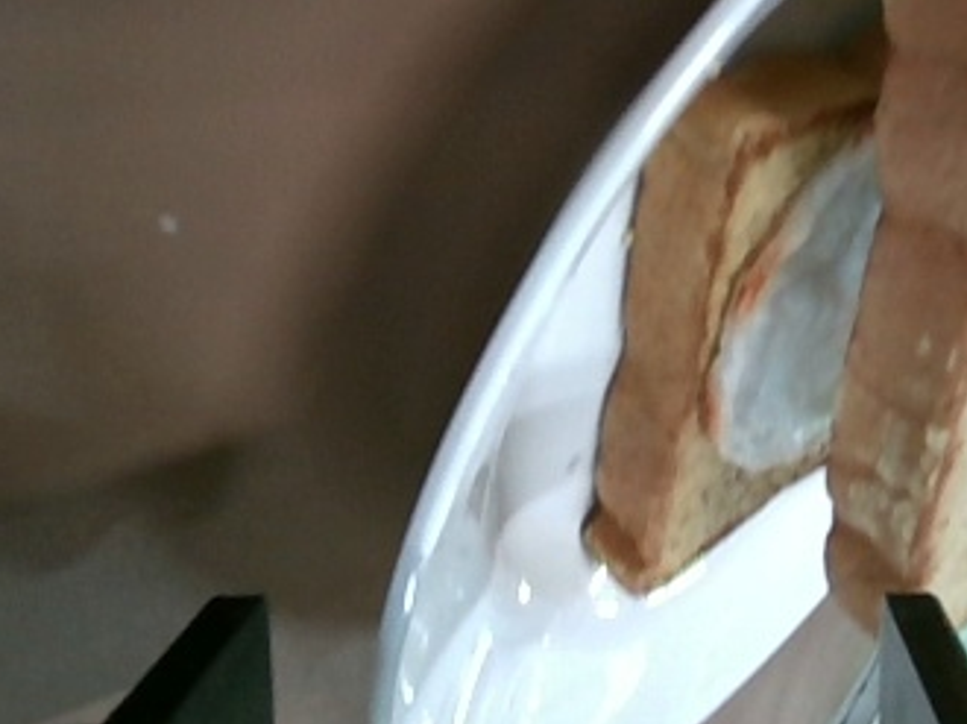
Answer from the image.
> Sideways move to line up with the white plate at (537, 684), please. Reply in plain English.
It's 0.011 meters to the left.
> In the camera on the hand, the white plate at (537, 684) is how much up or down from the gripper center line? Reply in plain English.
Approximately 0.033 meters down.
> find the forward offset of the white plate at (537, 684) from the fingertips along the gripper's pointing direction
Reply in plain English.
Approx. 0.046 meters.
